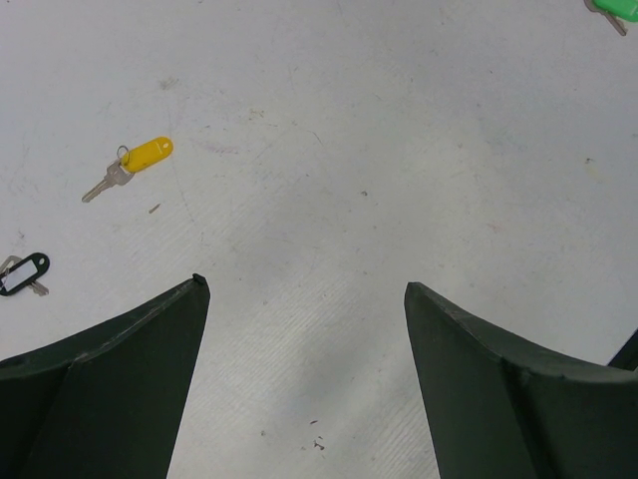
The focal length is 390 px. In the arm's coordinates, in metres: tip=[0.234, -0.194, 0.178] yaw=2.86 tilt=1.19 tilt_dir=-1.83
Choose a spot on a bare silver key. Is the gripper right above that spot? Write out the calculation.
Bare silver key: at (619, 25)
Going straight down, the gripper lands at: (327, 328)
Gap right in the image ≈ 0.269 m
Gap up in the image ≈ 0.273 m
Image right, in the arm's axes = (cos(yaw), sin(yaw)) = (cos(2.86), sin(2.86)) = (-0.961, 0.278)
Image up, in the arm's axes = (-sin(yaw), cos(yaw)) = (-0.278, -0.961)
Move = gap right × image right + gap up × image up = 0.269 × (-0.961, 0.278) + 0.273 × (-0.278, -0.961) = (-0.334, -0.188) m
Target = tip + move = (0.234, -0.194) + (-0.334, -0.188) = (-0.100, -0.382) m
Distance to move = √((-0.334)² + (-0.188)²) = 0.383 m
Lined up (within 0.02 m)? 0.383 ≥ 0.02, so no
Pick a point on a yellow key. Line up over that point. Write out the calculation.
Yellow key: at (143, 157)
Going straight down, the gripper lands at: (327, 328)
Gap right in the image ≈ -0.170 m
Gap up in the image ≈ 0.153 m
Image right, in the arm's axes = (cos(yaw), sin(yaw)) = (cos(2.86), sin(2.86)) = (-0.961, 0.278)
Image up, in the arm's axes = (-sin(yaw), cos(yaw)) = (-0.278, -0.961)
Move = gap right × image right + gap up × image up = -0.170 × (-0.961, 0.278) + 0.153 × (-0.278, -0.961) = (0.121, -0.194) m
Target = tip + move = (0.234, -0.194) + (0.121, -0.194) = (0.355, -0.388) m
Distance to move = √(0.121² + (-0.194)²) = 0.229 m
Already lined up (within 0.02 m)? 0.229 ≥ 0.02, so no
